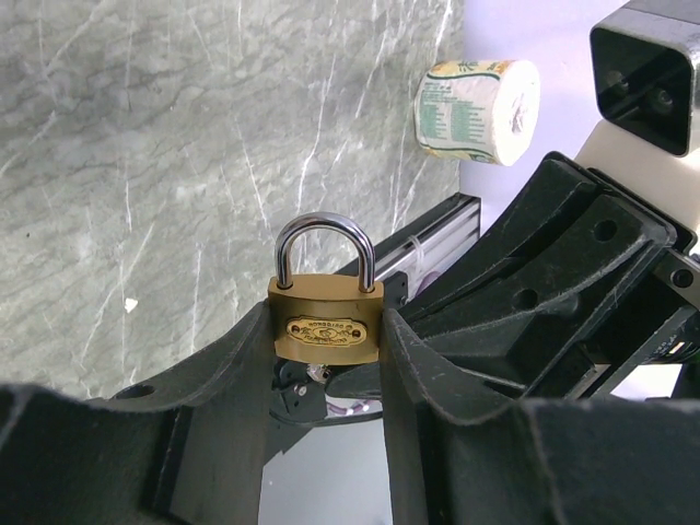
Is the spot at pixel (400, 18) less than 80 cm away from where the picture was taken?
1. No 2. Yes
2.
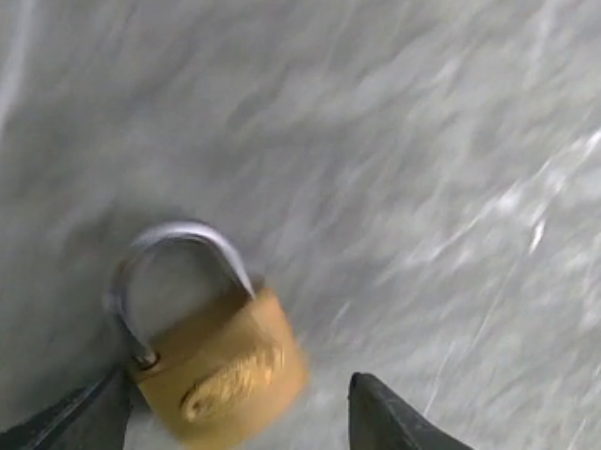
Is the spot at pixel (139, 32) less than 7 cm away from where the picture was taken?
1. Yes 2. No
2.
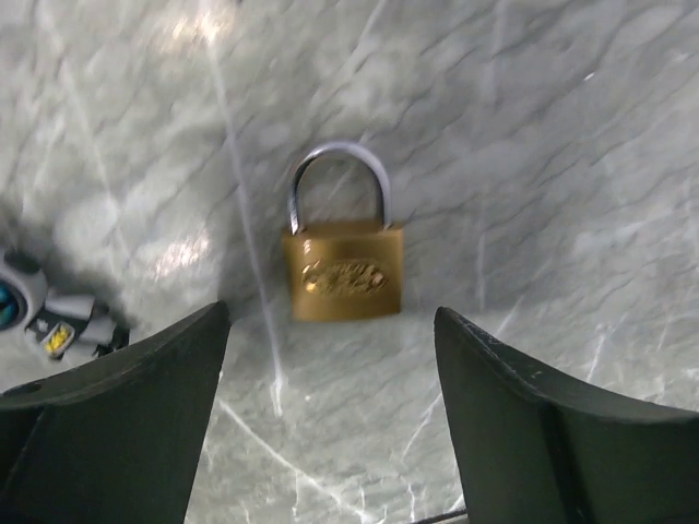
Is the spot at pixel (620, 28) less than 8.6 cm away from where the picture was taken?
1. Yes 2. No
2.
